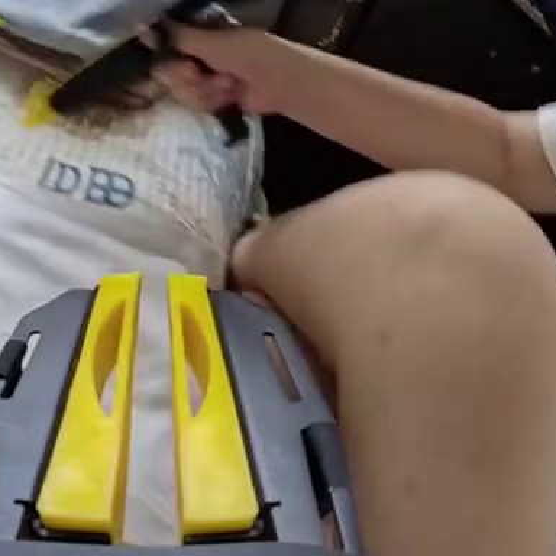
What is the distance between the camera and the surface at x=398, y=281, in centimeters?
approximately 25.9 centimeters

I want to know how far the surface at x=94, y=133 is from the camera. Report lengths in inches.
approximately 17.8 inches

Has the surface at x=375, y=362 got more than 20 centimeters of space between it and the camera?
yes

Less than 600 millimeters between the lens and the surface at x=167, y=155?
yes

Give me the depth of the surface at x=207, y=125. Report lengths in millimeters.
approximately 586 millimeters

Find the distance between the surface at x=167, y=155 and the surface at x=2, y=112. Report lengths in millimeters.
approximately 225 millimeters

